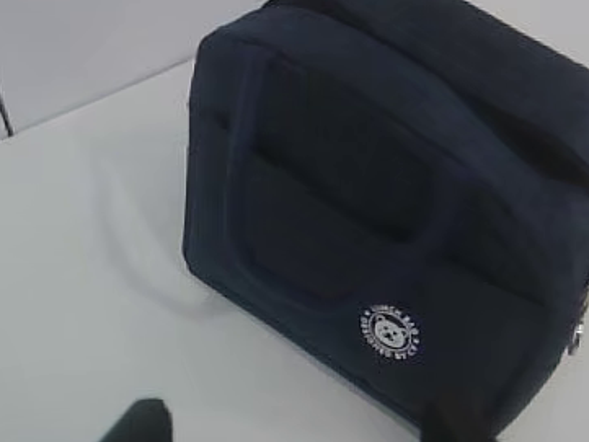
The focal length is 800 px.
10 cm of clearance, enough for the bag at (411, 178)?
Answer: no
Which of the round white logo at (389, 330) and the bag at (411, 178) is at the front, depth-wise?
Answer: the bag
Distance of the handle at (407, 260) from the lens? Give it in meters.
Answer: about 0.379 m
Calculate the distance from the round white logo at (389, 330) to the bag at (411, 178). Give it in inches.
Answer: about 4.0 in
